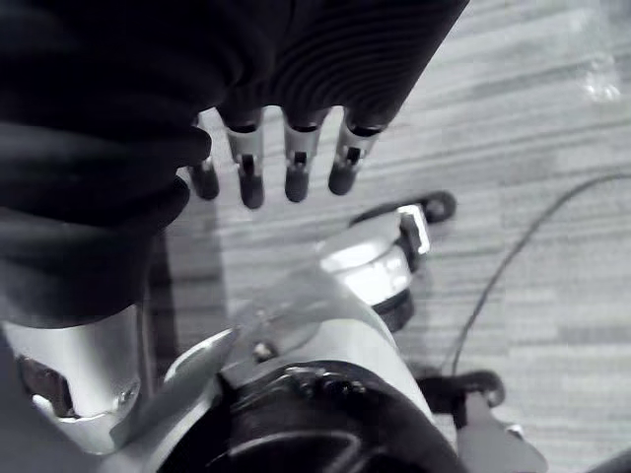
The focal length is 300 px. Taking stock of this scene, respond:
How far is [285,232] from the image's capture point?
626mm

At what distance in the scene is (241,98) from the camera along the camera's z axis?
0.295 feet

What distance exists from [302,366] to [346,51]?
10.9 cm

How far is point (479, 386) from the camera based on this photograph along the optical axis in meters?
0.542

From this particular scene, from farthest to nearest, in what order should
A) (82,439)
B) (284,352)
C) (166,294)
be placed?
(166,294)
(284,352)
(82,439)

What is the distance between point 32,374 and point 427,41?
136mm

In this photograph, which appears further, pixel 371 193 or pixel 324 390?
pixel 371 193

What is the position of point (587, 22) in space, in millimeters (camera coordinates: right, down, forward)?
(472, -377, 476)

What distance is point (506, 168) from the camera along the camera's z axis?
1.700ft

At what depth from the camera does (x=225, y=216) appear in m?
0.661

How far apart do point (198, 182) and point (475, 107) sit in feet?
1.763

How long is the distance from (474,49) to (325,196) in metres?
0.367

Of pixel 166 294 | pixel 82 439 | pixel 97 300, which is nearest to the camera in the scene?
pixel 97 300

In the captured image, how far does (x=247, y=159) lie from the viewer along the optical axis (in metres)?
0.134

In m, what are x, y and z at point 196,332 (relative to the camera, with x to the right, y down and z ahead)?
(-0.256, 0.201, 0.691)

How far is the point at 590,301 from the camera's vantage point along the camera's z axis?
1.616ft

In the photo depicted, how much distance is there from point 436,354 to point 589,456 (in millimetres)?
306

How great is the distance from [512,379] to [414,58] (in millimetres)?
638

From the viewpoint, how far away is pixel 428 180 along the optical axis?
0.551m

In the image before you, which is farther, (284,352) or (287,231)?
(287,231)

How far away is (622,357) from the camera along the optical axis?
48.2 centimetres

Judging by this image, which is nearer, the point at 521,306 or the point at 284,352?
the point at 284,352

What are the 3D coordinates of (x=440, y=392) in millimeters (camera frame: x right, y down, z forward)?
(254, 279, 561)
